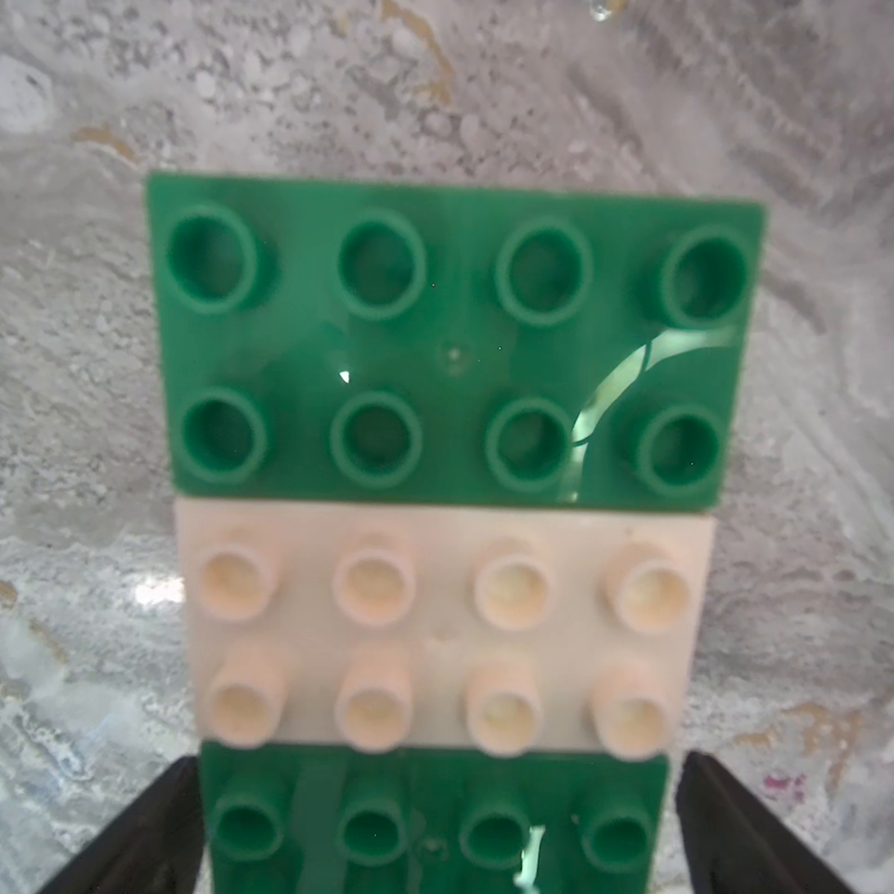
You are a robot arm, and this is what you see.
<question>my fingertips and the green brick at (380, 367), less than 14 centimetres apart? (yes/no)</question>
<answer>yes</answer>
